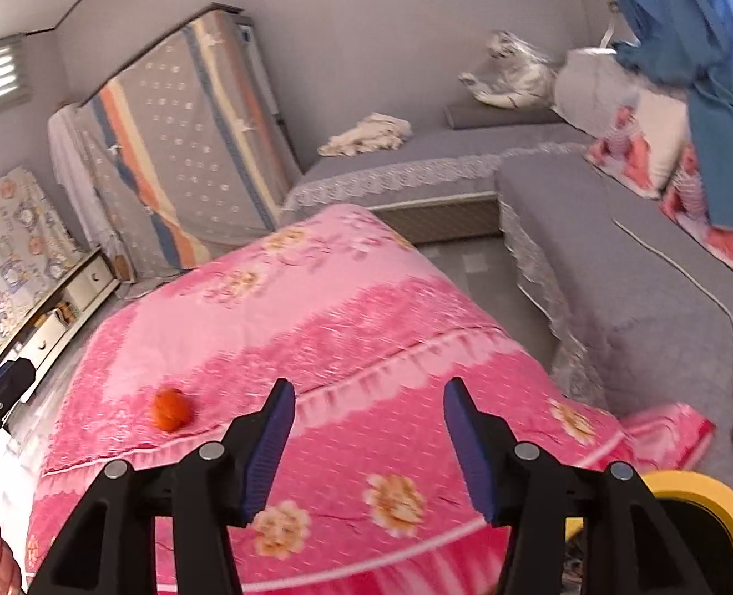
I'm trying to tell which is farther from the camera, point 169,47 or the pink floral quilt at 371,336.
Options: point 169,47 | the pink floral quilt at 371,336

point 169,47

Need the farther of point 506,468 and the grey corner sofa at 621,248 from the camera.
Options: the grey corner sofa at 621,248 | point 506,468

the grey corner sofa at 621,248

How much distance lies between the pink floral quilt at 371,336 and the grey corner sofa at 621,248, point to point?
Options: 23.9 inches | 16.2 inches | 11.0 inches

23.9 inches

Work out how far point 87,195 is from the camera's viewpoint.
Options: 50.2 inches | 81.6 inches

81.6 inches

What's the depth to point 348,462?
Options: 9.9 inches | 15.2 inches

9.9 inches

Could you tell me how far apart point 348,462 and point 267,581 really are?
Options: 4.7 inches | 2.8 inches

4.7 inches

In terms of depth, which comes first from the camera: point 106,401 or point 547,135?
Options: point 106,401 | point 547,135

point 106,401

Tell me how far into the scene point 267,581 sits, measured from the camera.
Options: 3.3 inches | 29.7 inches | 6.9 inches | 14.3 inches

6.9 inches

